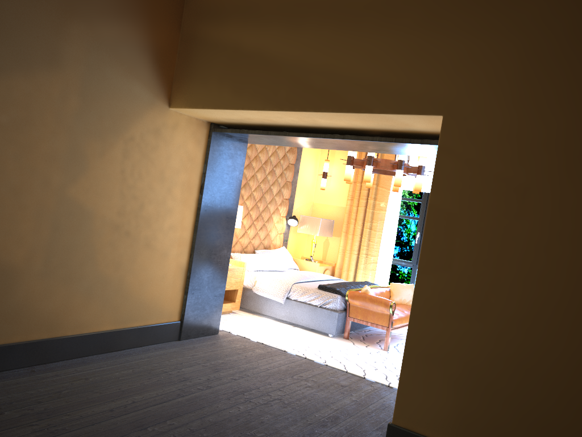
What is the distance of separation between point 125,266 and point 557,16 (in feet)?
12.0

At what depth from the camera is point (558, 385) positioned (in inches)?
109

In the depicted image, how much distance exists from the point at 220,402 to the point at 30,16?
299 centimetres

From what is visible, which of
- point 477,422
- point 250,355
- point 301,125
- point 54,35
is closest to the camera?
point 477,422

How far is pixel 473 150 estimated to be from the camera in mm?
3090

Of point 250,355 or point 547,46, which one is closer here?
point 547,46

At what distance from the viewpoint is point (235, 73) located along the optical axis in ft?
13.6

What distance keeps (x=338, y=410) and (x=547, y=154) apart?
235 centimetres

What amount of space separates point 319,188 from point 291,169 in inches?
41.0

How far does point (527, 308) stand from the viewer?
2.88 meters

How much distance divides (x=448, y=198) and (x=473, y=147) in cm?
34

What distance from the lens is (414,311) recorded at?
3232mm

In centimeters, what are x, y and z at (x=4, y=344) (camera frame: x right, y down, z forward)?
(-204, 82, 359)

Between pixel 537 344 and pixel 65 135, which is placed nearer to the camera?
pixel 537 344

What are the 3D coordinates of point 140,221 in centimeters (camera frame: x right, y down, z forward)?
(-133, -7, 446)

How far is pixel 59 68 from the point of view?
11.9ft

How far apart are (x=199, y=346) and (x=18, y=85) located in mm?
2806

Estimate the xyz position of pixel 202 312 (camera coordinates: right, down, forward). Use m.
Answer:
(-0.92, 0.87, 5.27)

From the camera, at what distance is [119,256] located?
170 inches

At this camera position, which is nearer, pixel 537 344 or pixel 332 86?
pixel 537 344

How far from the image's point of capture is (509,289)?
294cm

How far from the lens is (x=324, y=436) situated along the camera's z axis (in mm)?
3378

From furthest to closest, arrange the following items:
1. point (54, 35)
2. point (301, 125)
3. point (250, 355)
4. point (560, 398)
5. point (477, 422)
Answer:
point (250, 355), point (301, 125), point (54, 35), point (477, 422), point (560, 398)
